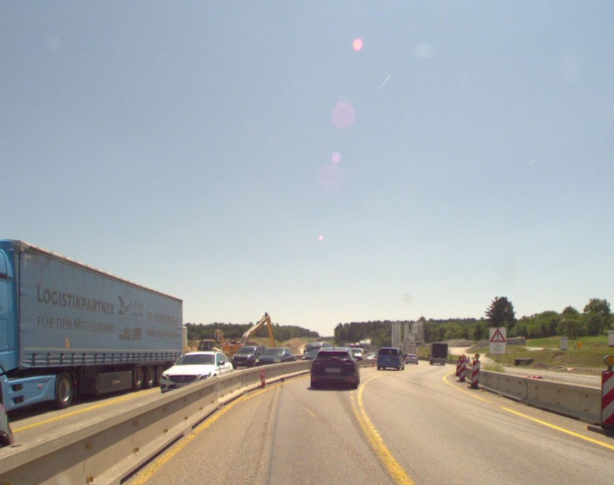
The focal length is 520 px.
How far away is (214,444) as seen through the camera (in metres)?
7.72

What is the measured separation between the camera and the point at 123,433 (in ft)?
18.8

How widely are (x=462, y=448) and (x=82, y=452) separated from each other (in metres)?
5.52

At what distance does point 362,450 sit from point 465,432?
2914 mm

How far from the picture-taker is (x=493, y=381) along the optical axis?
19812 mm

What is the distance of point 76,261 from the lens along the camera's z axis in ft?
47.5

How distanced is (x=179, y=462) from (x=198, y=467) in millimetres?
356

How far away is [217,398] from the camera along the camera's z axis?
12973mm

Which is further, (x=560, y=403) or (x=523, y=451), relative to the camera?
(x=560, y=403)

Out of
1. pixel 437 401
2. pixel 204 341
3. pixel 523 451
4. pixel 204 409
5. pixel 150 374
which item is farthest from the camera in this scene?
pixel 204 341

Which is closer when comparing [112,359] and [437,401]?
[437,401]

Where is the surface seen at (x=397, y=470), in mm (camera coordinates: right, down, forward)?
(1130, 2786, 6040)

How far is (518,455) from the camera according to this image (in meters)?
7.03

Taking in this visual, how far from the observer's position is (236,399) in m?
14.8

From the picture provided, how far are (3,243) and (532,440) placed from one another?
37.3ft

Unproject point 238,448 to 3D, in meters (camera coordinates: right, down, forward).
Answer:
(-1.04, 3.05, 7.33)

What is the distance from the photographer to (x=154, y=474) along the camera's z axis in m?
5.81

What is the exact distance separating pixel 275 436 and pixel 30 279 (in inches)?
299

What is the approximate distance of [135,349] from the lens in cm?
1823

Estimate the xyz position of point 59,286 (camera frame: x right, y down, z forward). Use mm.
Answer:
(-6493, 1154, 13435)

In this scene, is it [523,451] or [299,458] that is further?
[523,451]

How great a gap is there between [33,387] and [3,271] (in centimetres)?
292

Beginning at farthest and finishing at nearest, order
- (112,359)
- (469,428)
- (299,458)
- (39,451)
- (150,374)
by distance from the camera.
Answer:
(150,374) → (112,359) → (469,428) → (299,458) → (39,451)
